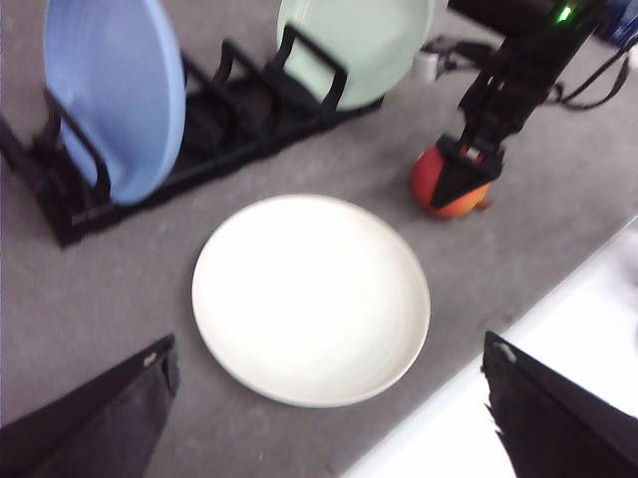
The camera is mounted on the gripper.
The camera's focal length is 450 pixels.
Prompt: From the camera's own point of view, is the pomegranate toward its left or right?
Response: right

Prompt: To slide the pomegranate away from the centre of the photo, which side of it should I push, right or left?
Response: left

